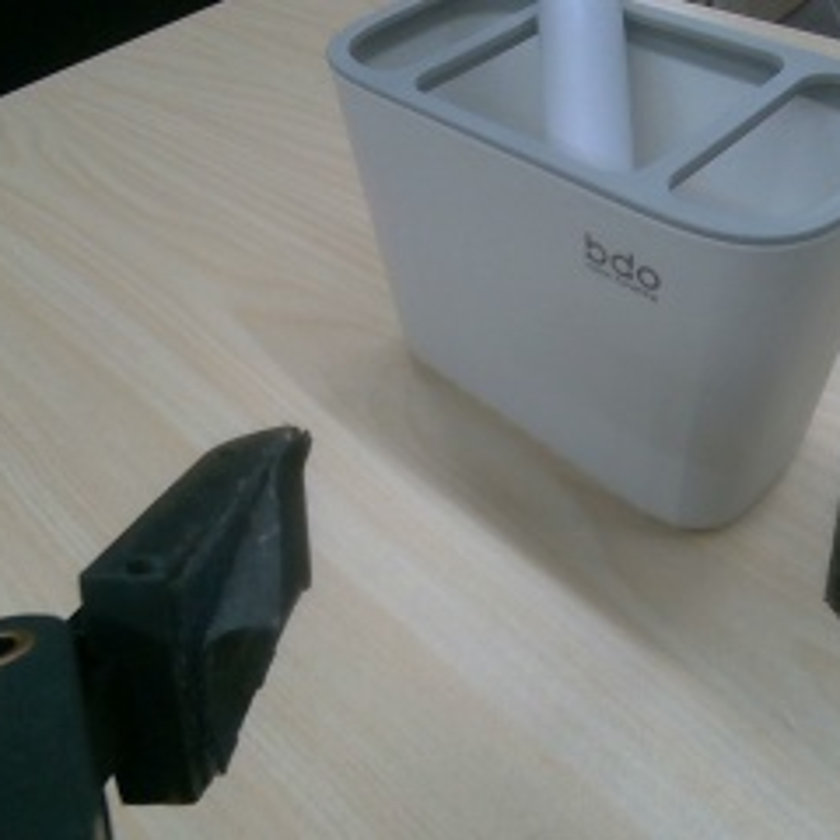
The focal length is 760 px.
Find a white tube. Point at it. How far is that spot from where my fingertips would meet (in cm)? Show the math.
Where the fingertips would meet: at (559, 464), depth: about 11.2 cm
White tube: at (586, 78), depth: about 20.0 cm
Ahead = object depth - fingertip depth = 20.0 - 11.2 = 8.8 cm
Right of the fingertips: about 1.4 cm
Down from the fingertips: about -9.6 cm
Total distance = sqrt(ahead^2 + right^2 + down^2) = sqrt(8.8^2 + 1.4^2 + (-9.6)^2) = 13.1 cm
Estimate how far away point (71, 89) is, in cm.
44.3
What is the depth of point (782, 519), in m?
0.234
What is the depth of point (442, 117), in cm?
17.7
